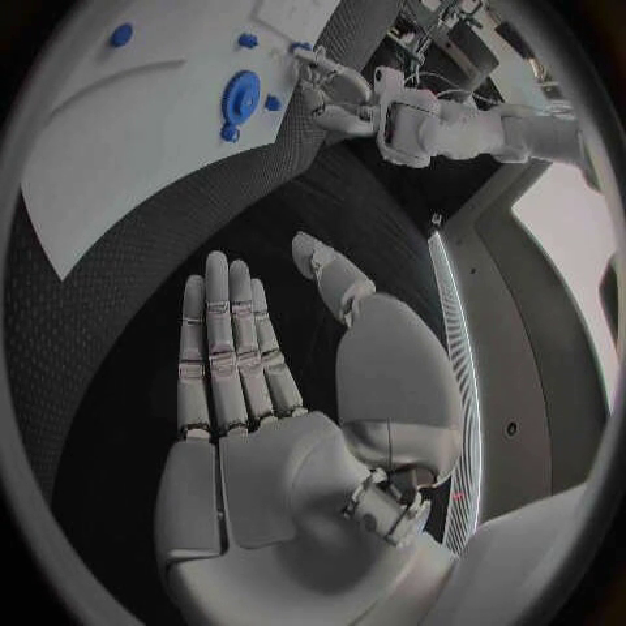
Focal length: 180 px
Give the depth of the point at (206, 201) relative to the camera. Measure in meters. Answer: 0.235 meters
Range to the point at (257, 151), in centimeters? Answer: 27.7 centimeters
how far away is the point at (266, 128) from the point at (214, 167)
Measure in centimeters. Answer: 12.3 centimeters
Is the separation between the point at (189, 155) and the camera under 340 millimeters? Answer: yes
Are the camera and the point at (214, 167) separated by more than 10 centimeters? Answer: yes
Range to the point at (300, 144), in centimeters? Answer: 42.4 centimeters
